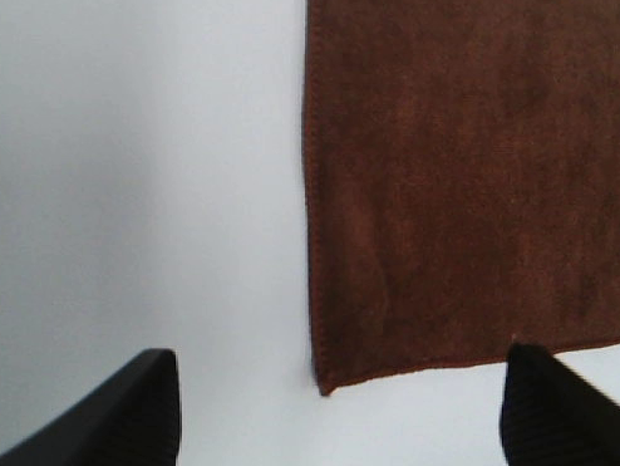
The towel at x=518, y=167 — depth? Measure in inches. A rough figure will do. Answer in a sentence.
Measured from the camera, the towel at x=518, y=167 is 10in away.
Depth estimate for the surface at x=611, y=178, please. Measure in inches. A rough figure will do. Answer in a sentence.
The surface at x=611, y=178 lies at roughly 11in from the camera.
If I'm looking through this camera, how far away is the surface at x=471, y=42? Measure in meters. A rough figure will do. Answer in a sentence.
The surface at x=471, y=42 lies at roughly 0.23m from the camera.
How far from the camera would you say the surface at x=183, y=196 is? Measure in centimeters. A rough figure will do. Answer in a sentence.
The surface at x=183, y=196 has a depth from the camera of 18cm.
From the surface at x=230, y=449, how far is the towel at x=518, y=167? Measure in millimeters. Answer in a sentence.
In the real scene, the surface at x=230, y=449 and the towel at x=518, y=167 are separated by 150mm, point to point.
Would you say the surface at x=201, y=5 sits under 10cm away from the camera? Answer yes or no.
No
